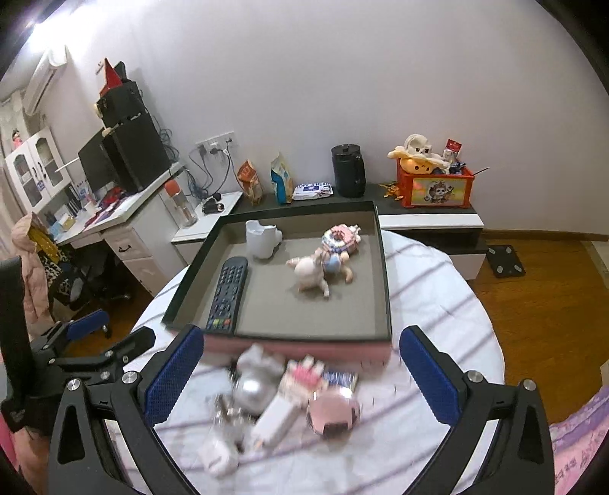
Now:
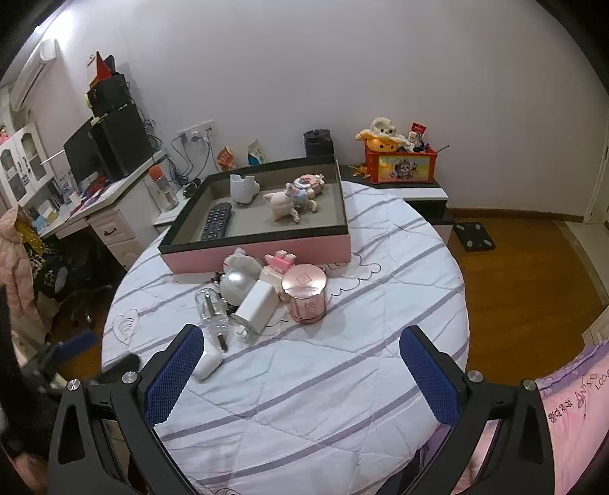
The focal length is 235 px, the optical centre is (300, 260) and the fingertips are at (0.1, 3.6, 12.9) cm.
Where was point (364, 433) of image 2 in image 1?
out of view
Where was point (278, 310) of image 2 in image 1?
[300, 418]
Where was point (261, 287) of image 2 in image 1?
[281, 406]
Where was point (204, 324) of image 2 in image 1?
[217, 425]
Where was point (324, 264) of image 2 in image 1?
[357, 364]
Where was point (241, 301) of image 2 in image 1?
[259, 414]
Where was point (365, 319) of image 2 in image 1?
[395, 438]
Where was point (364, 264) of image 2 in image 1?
[403, 366]
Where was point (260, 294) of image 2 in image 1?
[280, 416]
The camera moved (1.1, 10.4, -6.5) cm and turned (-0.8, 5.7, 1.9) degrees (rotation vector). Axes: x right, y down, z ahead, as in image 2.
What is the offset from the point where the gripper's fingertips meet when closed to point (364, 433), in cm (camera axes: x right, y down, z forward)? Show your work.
In image 1: out of view, so can't triangulate
Estimated depth ≈ 16.0 cm
Right of the camera ≈ 5.7 cm
Down from the camera ≈ 15.1 cm
Offset = (right, down, depth) - fingertips = (5.7, 15.1, 16.0) - (0.1, 3.6, 12.9) = (5.6, 11.5, 3.1) cm
Between the fingers? no
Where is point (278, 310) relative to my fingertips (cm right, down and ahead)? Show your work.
In image 1: (300, 418)
Lens distortion: too large to triangulate
Estimated depth ≈ 27.3 cm
Right of the camera = (x - centre x) × depth / focal length = (278 - 300) × 27.3 / 235 = -2.6 cm
Down from the camera = (y - centre y) × depth / focal length = (310 - 260) × 27.3 / 235 = 5.8 cm
Offset = (right, down, depth) - fingertips = (-2.6, 5.8, 27.3) - (0.1, 3.6, 12.9) = (-2.7, 2.2, 14.4) cm
Between the fingers? no
